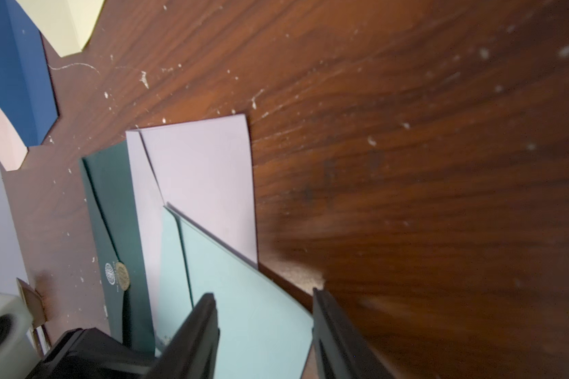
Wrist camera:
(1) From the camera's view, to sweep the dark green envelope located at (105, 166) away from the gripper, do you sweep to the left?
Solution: Yes.
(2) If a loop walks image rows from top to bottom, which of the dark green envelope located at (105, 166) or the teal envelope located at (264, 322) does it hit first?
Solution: The dark green envelope.
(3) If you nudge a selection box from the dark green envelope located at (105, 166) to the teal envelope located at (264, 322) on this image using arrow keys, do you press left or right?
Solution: Right.
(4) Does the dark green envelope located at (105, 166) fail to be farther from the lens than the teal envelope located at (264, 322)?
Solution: No.
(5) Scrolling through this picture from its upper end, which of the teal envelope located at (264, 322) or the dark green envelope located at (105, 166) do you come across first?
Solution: The dark green envelope.
